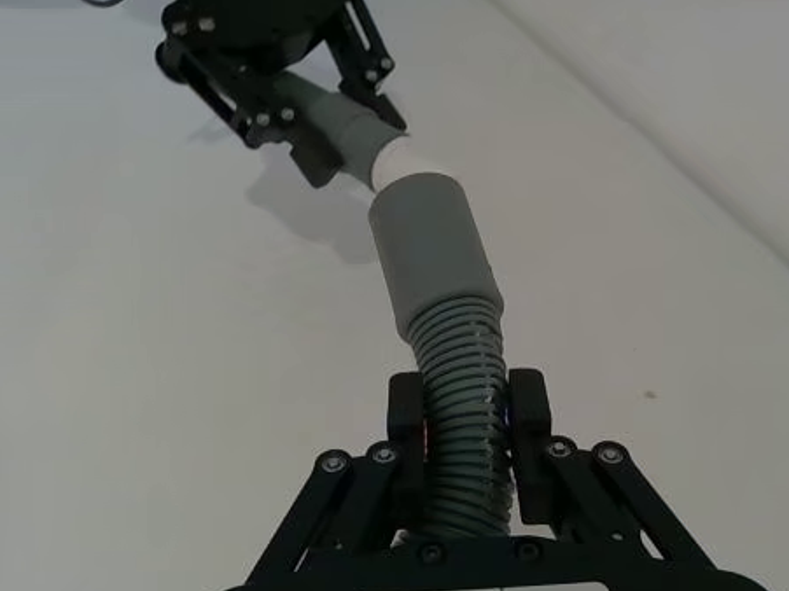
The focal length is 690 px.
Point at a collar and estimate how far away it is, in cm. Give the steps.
Pixel: (432, 256)
Edges: (382, 267), (478, 234)
Span in pixels = sqrt((478 - 382)^2 + (267 - 234)^2) = 102 px
Physical span ≈ 2.7 cm
Depth = focal length * physical span / span in pixels = 690 * 2.7 / 102 = 18.3 cm
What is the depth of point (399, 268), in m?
0.177
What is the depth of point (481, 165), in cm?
43.8
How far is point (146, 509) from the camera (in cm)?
26.2
